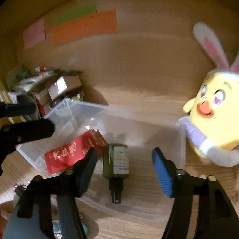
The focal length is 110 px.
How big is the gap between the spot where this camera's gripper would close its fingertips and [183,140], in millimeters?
89

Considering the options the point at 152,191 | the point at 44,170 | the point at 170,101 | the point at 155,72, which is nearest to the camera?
the point at 152,191

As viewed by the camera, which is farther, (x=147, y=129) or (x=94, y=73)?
(x=94, y=73)

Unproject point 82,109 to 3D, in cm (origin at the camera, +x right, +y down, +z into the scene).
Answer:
(-8.0, -2.1, 24.0)

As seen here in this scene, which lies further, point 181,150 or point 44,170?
point 44,170

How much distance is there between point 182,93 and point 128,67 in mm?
150

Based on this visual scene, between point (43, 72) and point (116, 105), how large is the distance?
260 millimetres

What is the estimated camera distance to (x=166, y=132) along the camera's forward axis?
212 millimetres

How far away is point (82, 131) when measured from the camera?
27.0 centimetres

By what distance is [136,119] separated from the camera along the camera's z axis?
0.714 ft

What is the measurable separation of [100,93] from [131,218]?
310 millimetres

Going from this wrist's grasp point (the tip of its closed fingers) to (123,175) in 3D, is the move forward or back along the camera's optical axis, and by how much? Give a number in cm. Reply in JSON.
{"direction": "forward", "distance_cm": 2.0}

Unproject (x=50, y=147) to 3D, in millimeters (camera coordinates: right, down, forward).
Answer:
(-157, 61, 220)

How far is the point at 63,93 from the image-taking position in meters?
0.275

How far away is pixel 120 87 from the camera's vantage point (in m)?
0.295

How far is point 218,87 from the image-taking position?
0.411 ft

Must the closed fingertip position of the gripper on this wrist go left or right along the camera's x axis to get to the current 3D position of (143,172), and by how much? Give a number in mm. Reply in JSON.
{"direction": "right", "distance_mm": 36}

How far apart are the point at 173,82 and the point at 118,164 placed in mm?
222

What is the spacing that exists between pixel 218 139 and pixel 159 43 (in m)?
0.219

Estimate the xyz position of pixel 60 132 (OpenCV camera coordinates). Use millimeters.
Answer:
(-139, 29, 243)

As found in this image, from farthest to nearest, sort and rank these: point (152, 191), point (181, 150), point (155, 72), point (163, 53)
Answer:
1. point (155, 72)
2. point (163, 53)
3. point (152, 191)
4. point (181, 150)

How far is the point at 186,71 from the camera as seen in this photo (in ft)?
0.704

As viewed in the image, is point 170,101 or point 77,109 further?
point 170,101

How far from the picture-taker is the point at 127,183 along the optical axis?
171 mm

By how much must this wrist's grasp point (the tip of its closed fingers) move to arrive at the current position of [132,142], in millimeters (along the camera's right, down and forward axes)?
(22, 9, 111)

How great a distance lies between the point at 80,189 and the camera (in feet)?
0.212

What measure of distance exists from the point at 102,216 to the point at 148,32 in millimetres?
353
